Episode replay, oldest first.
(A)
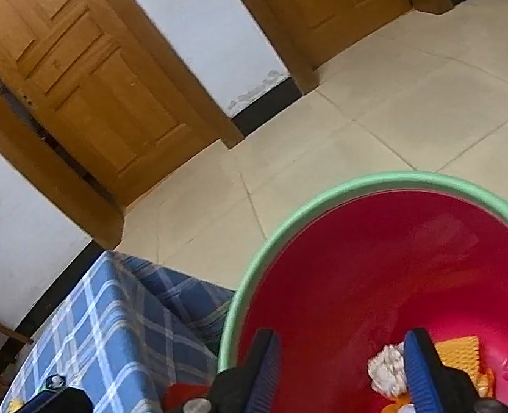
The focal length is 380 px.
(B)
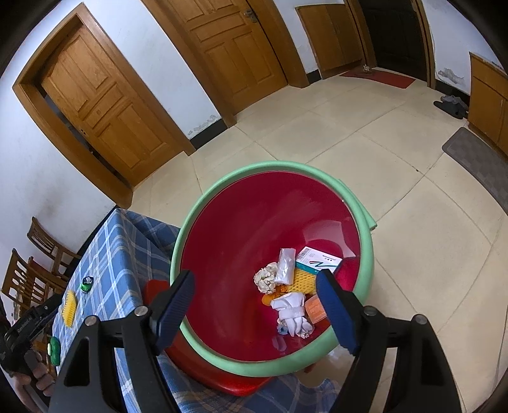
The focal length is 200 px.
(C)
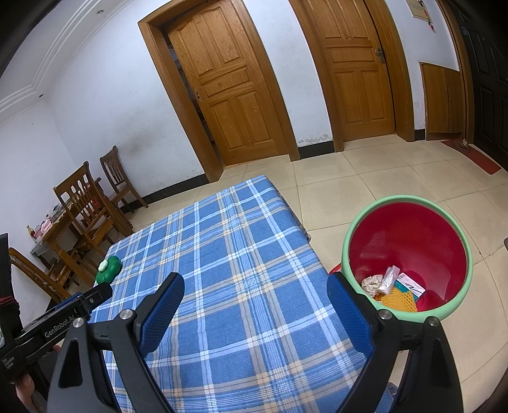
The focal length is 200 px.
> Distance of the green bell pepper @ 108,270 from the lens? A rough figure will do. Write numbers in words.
Thirty-eight centimetres.
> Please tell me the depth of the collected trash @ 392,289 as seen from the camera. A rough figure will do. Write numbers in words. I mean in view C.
Thirty-seven centimetres.
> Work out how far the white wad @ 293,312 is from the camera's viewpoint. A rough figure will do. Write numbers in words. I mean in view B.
Thirty-one centimetres.
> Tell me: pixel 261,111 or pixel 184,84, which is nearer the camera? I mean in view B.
Pixel 184,84.
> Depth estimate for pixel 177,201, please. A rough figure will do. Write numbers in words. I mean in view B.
One hundred thirty-one centimetres.
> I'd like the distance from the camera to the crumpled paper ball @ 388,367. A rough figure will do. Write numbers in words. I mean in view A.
Thirty-five centimetres.
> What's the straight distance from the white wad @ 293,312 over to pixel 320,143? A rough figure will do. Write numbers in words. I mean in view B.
Ninety-nine centimetres.
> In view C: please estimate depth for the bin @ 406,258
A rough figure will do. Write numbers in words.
Thirty-five centimetres.
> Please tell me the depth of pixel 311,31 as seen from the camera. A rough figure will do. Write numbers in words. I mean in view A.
One hundred eighty-two centimetres.
